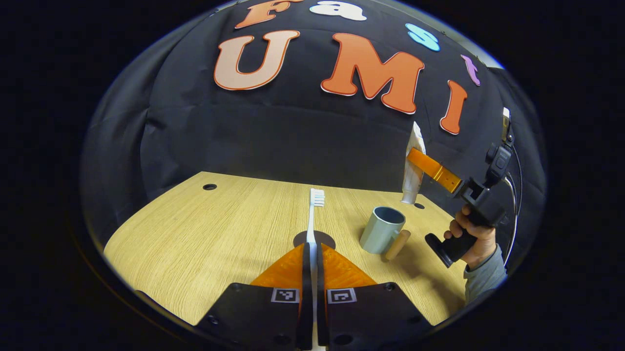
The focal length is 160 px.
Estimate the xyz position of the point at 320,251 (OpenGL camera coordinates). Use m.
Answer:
(0.008, -0.067, -0.118)

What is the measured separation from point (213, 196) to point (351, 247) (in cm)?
42.6

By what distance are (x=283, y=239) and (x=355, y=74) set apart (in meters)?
0.597

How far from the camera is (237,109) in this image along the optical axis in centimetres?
45.8

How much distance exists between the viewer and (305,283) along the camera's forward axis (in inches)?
2.87

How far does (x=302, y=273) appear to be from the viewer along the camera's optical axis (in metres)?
0.084

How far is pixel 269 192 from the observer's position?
505 millimetres

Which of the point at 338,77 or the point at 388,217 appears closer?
the point at 388,217

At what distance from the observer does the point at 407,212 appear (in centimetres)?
47.0

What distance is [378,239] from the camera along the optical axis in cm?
27.4

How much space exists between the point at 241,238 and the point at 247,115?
442 mm

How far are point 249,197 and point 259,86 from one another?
42.4 cm

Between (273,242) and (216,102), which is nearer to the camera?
(273,242)

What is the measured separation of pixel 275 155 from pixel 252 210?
0.798ft

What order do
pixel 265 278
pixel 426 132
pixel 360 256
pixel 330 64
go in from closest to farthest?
pixel 265 278, pixel 360 256, pixel 330 64, pixel 426 132

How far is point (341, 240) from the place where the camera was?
333 millimetres

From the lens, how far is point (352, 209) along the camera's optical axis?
18.40 inches

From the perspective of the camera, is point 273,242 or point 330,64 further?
point 330,64

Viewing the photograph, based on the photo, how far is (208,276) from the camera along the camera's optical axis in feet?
0.574

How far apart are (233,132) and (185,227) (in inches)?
15.60

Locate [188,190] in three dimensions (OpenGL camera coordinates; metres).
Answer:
(-0.423, -0.039, -0.421)

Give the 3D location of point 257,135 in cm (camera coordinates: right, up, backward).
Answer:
(-18.6, 17.8, -50.6)

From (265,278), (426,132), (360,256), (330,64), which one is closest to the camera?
(265,278)
